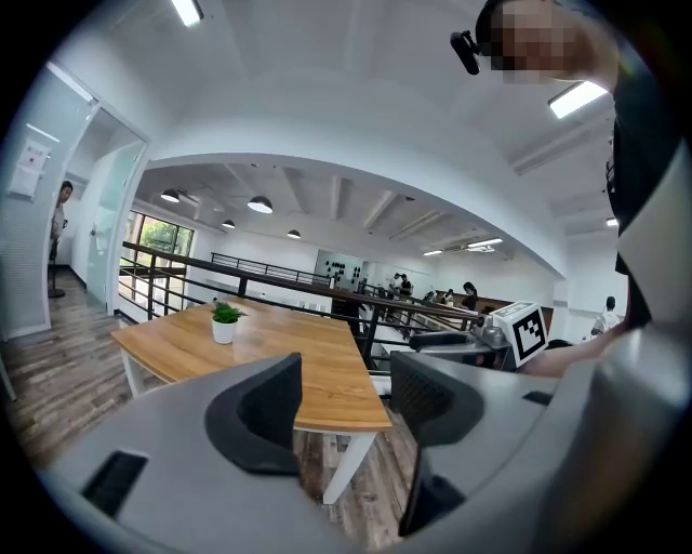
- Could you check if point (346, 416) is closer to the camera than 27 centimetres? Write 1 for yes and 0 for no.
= 0
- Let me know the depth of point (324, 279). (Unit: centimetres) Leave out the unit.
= 694.6
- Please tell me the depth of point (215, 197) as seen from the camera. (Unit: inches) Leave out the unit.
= 178.5
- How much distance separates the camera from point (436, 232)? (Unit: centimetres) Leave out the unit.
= 546.5
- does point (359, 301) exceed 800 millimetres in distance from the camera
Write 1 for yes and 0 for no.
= 1
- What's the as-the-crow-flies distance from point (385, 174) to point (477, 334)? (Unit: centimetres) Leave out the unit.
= 165.3
